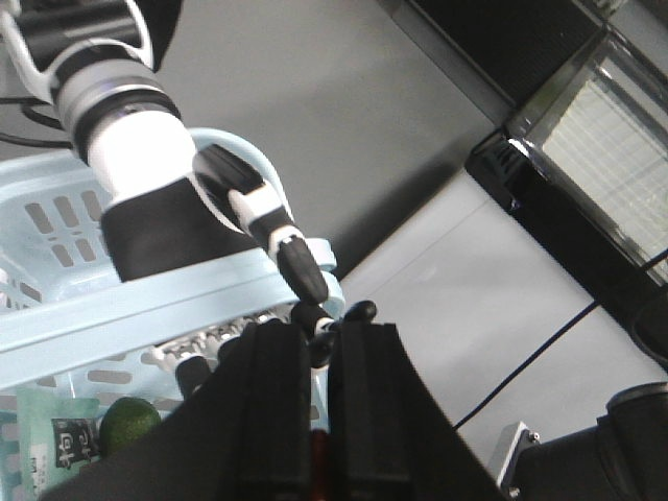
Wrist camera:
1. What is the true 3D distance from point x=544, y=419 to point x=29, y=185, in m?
about 0.861 meters
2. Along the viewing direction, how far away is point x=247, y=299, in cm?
about 24.5 centimeters
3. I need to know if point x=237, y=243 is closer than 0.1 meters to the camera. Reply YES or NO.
NO
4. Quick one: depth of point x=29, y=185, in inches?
about 14.6 inches
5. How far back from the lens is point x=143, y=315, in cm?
about 23.3 centimeters
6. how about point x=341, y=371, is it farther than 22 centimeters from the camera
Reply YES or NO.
NO
